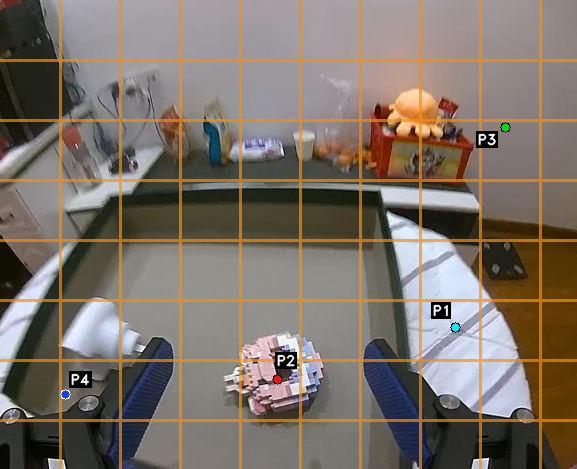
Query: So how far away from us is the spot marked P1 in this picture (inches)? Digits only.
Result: 8.3
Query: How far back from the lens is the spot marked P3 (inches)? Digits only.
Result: 37.0
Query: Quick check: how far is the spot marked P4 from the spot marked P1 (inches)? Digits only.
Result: 13.2
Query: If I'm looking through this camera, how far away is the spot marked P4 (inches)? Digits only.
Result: 6.7
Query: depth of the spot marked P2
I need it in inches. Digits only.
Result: 6.7
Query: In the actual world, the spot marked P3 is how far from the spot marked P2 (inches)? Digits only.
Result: 51.9
